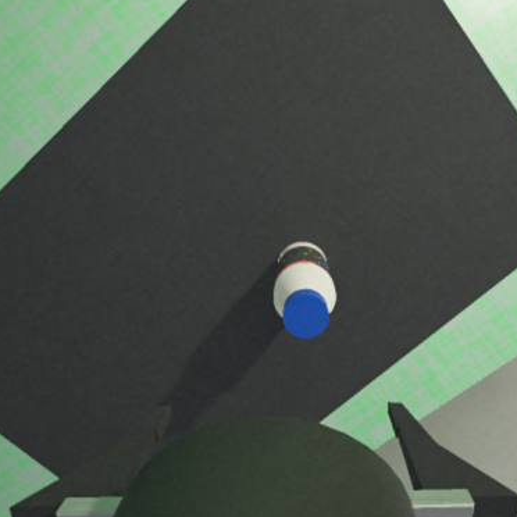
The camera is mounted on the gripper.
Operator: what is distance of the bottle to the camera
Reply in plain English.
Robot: The bottle has a depth from the camera of 10.7 inches.
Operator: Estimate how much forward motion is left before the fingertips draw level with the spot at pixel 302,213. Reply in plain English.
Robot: The gripper's remaining advance to be level with the spot at pixel 302,213 is 8.7 inches.
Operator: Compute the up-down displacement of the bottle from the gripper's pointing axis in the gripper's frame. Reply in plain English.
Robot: In the tool frame, the up-or-down offset from the tool line to the bottle is 0.6 inches up.
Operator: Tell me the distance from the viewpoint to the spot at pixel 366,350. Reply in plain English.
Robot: The spot at pixel 366,350 is at a depth of 16.2 inches.
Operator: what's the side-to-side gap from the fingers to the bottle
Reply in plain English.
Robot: The arm's lateral step to align the jaws with the bottle is 0.4 inches to the right.
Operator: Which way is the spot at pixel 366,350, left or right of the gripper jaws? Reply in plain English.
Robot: To grasp the spot at pixel 366,350, the jaws have to slide right.
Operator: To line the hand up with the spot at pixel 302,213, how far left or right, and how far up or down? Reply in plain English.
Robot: Relative to where the gripper currently aims, the spot at pixel 302,213 lies 0.3 inches to the right and 1.9 inches up.
